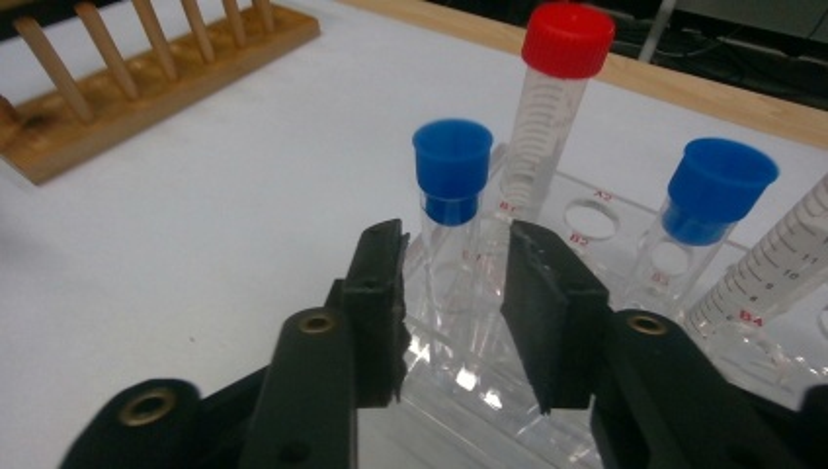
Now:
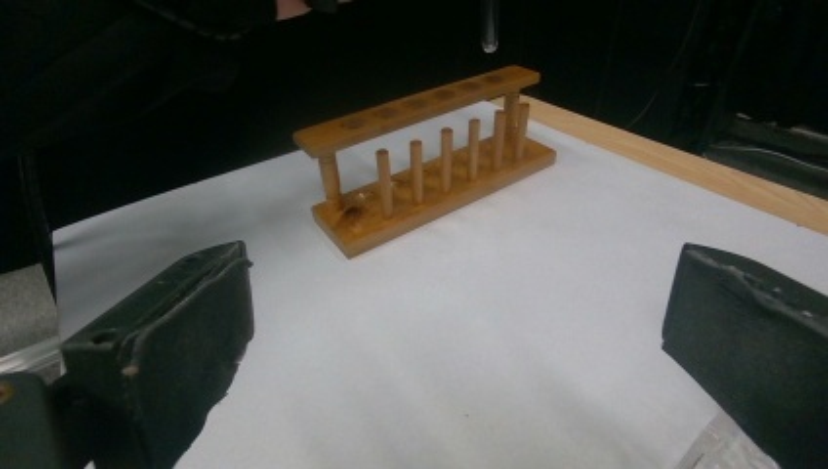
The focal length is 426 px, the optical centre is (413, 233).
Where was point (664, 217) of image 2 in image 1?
[434, 77]
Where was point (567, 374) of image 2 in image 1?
[318, 262]
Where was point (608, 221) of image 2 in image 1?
[376, 89]
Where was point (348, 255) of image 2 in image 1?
[35, 180]
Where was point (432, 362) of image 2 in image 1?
[150, 289]
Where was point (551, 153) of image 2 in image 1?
[312, 21]
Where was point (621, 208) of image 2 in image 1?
[391, 73]
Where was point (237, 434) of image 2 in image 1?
out of view
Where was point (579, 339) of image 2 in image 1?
[334, 221]
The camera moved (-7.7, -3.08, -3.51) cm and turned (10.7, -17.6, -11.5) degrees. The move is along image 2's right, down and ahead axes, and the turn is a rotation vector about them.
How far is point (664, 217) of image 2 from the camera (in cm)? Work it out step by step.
In image 1: (434, 77)
Lens distortion: small
Corrected for the turn = (434, 77) rotated by (-10.7, 17.6, 11.5) degrees = (591, 175)
Shift in x = 591 - 664 = -73 px
Pixels from centre = 591 - 413 = 178 px
Depth = (focal length · move right - pixels from centre · move ahead) / shift = (426 · (-7.7) - 178 · (-3.51)) / (-73) = (-3280.2 - (-624.78)) / (-73) = -2655.42 / (-73) = 36.4 cm
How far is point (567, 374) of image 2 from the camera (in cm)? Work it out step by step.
In image 1: (318, 262)
Lens distortion: small
Corrected for the turn = (318, 262) rotated by (-10.7, 17.6, 11.5) degrees = (437, 336)
Shift in x = 437 - 567 = -130 px
Pixels from centre = 437 - 413 = 24 px
Depth = (focal length · move right - pixels from centre · move ahead) / shift = (426 · (-7.7) - 24 · (-3.51)) / (-130) = (-3280.2 - (-84.24)) / (-130) = -3195.96 / (-130) = 24.6 cm
